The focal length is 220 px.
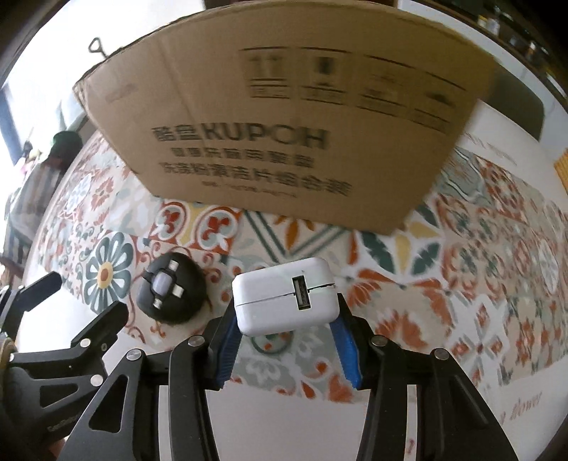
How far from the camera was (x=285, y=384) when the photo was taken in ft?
0.417

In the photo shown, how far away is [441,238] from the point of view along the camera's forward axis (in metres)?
0.160

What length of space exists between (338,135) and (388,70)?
4.0cm

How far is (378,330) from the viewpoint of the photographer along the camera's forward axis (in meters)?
0.137

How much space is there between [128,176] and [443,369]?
341 mm

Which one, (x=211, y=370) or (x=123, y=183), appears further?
(x=123, y=183)

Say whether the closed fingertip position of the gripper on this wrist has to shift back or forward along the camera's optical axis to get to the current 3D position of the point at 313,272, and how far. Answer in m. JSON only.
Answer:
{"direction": "back", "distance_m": 0.043}

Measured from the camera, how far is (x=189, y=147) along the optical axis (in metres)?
0.115

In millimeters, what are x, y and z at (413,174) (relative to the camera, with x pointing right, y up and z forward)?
(64, 35, 93)

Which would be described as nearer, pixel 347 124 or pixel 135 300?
pixel 347 124

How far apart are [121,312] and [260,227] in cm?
12.2

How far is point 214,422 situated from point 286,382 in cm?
6.7

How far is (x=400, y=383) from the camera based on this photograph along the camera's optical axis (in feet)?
0.163

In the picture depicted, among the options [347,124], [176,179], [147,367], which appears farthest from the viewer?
[176,179]

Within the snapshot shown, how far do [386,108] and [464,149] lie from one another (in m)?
0.261

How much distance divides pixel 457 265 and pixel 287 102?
18.3 cm

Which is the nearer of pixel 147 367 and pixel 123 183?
pixel 147 367

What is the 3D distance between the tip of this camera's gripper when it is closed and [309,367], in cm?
4.9

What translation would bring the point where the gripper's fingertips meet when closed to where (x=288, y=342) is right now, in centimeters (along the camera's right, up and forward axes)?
(-0.1, -3.1, 1.0)

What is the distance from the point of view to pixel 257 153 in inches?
4.36

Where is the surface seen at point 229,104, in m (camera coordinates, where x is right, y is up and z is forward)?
(-0.026, 0.063, 0.081)

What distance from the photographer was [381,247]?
161 mm

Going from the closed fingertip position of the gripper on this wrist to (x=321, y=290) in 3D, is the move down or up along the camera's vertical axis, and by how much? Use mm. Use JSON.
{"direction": "up", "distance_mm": 18}

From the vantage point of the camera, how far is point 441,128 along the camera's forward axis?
6.3cm

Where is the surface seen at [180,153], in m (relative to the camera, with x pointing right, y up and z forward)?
(-0.070, 0.059, 0.122)

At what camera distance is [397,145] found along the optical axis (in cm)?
8.1

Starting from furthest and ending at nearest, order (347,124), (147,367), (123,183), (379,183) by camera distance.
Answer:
(123,183)
(379,183)
(347,124)
(147,367)
